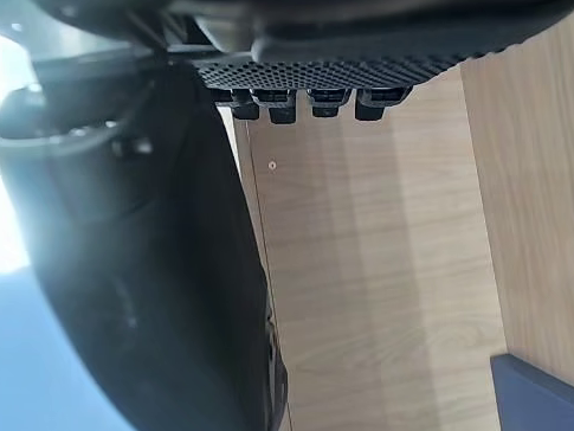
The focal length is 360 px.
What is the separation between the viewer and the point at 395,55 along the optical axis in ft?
0.203

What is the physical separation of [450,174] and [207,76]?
1.753 feet

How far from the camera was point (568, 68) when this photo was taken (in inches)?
14.06

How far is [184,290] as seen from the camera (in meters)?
0.054

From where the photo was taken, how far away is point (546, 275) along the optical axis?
43.4cm

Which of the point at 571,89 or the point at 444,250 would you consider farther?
the point at 444,250

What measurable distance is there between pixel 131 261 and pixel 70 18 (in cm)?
3.3

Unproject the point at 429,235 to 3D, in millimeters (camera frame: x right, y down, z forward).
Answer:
(214, 29, 530)

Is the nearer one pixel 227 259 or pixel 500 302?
pixel 227 259

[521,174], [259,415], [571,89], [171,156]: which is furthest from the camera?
[521,174]

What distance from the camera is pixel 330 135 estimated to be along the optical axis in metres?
0.529

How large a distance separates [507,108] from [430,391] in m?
0.416

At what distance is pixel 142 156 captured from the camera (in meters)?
0.046

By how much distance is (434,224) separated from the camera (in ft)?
1.742

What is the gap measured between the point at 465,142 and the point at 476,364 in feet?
1.091

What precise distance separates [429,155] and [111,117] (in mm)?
551

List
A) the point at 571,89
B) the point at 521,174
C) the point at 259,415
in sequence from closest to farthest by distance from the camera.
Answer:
the point at 259,415, the point at 571,89, the point at 521,174

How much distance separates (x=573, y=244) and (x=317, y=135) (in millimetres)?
345

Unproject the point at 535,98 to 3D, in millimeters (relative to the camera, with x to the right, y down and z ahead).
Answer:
(299, -141, 407)

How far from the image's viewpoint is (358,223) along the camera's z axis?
0.528m

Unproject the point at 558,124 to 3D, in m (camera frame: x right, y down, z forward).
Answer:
(0.304, -0.102, 0.379)

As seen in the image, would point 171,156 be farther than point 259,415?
No

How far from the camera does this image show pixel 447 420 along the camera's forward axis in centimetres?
52.1
